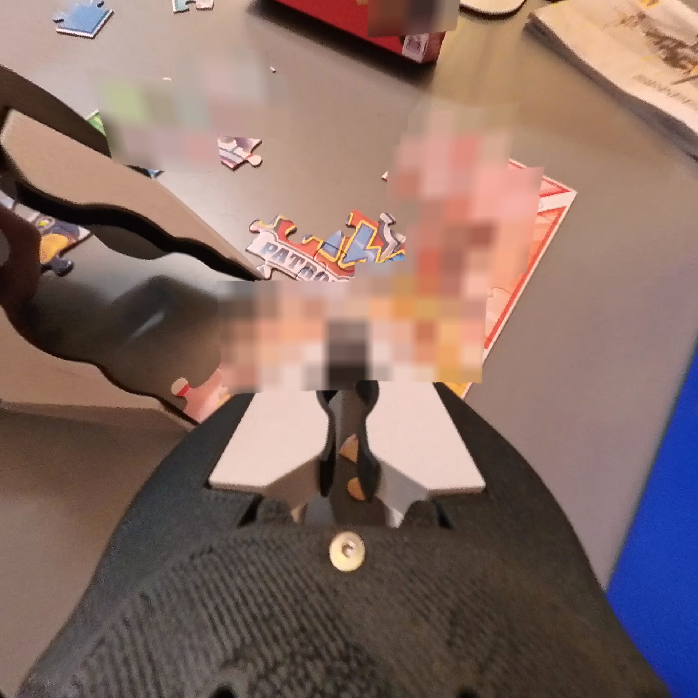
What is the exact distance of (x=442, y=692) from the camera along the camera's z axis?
37mm

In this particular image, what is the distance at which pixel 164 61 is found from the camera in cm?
23.4

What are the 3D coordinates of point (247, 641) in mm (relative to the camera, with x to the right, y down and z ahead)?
(-14, 40, 41)

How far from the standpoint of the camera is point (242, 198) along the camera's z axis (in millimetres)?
194

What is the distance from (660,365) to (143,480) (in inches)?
10.98

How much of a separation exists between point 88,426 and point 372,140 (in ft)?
0.821

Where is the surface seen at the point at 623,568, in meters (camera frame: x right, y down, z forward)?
(0.120, 0.096, 0.128)

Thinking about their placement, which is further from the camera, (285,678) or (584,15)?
(584,15)

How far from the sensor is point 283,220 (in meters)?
0.189

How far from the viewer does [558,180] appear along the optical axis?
0.671ft

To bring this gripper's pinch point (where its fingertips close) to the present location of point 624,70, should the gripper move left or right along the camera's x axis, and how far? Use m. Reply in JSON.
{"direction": "right", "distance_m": 0.219}

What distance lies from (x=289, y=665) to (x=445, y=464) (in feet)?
0.148

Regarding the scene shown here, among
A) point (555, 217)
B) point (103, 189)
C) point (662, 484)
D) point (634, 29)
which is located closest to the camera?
point (103, 189)

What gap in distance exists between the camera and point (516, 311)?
173mm

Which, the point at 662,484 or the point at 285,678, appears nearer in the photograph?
the point at 285,678

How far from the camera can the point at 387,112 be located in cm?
22.2

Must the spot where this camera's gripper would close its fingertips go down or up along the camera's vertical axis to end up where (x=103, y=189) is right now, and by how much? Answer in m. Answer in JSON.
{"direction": "up", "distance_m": 0.047}

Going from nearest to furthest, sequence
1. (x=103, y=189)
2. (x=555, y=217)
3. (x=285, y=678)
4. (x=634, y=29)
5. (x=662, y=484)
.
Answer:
1. (x=285, y=678)
2. (x=103, y=189)
3. (x=662, y=484)
4. (x=555, y=217)
5. (x=634, y=29)

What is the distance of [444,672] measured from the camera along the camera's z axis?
38 millimetres

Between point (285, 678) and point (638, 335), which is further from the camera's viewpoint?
point (638, 335)

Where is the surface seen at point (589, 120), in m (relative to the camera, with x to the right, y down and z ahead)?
(0.183, -0.175, 0.223)

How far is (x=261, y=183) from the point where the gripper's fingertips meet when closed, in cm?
12.4

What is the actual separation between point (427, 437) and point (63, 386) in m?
0.123

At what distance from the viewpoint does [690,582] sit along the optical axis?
0.103 m

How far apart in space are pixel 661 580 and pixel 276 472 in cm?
15.5

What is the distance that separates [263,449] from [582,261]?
0.217 meters

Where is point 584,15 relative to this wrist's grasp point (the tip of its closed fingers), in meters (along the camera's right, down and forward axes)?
(0.204, -0.276, 0.102)
